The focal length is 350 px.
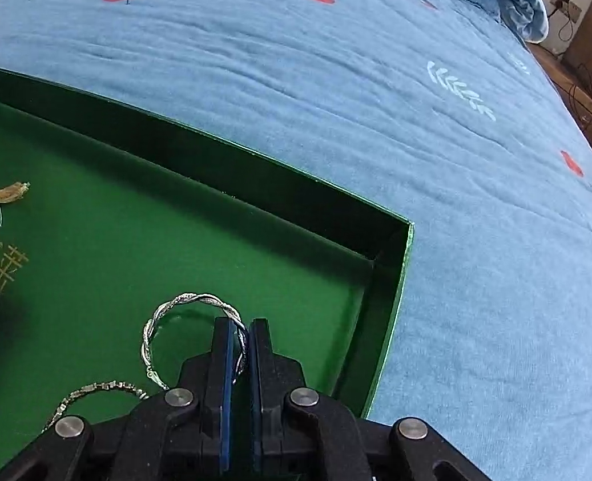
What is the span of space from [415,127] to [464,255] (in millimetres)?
115

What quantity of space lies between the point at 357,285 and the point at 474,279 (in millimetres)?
81

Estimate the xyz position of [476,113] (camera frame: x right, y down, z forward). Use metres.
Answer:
(0.188, -0.126, 0.309)

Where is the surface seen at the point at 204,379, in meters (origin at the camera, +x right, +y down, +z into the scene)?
(-0.021, 0.034, 0.079)

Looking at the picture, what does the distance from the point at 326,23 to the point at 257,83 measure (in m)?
0.17

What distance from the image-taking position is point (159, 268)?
0.14m

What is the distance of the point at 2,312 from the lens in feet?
0.34

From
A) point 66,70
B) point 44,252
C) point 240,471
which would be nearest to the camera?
point 240,471

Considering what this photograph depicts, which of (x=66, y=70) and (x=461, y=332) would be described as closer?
(x=461, y=332)

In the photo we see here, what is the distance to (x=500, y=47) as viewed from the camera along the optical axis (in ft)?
1.83

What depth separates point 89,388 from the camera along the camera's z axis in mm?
103

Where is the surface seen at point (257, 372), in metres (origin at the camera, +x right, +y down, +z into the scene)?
(-0.009, 0.033, 0.084)

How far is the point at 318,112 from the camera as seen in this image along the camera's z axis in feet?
0.76

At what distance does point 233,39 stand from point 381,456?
0.31 meters

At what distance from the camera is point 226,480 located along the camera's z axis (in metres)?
0.10

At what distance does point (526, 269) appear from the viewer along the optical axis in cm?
20.2

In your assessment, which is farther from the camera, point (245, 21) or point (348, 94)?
point (245, 21)

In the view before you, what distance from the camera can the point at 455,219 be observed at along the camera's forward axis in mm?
206

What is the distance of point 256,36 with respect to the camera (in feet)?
0.91

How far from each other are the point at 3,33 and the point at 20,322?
0.33m

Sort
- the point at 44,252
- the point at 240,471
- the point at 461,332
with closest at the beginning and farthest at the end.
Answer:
the point at 240,471
the point at 44,252
the point at 461,332

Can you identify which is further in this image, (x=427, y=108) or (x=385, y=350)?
(x=427, y=108)

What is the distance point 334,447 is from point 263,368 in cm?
3.2
